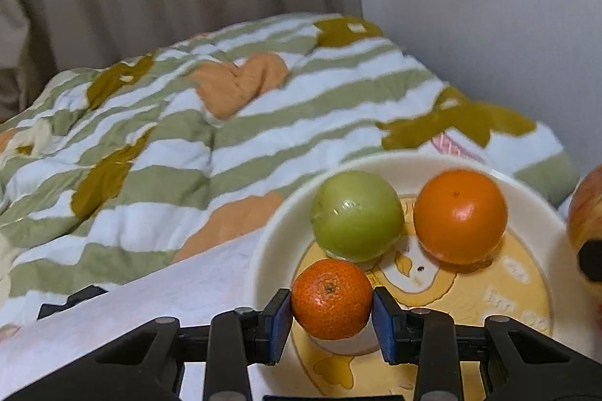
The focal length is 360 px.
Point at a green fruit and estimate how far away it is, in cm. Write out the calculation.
Pixel: (358, 220)
Edge pixels: (313, 203), (402, 229)
Size in the image = √((402 - 313)² + (229 - 203)²) = 93 px
Actual size ≈ 5.3 cm
Depth = focal length × actual size / size in the image = 360 × 5.3 / 93 = 20.5 cm
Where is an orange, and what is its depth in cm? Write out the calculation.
Pixel: (460, 209)
Edge pixels: (460, 169), (460, 264)
Size in the image = 264 - 169 = 95 px
Actual size ≈ 5.6 cm
Depth = focal length × actual size / size in the image = 360 × 5.6 / 95 = 21.2 cm
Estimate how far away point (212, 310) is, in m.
0.212
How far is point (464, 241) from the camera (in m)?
0.196
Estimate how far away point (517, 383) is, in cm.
6.2
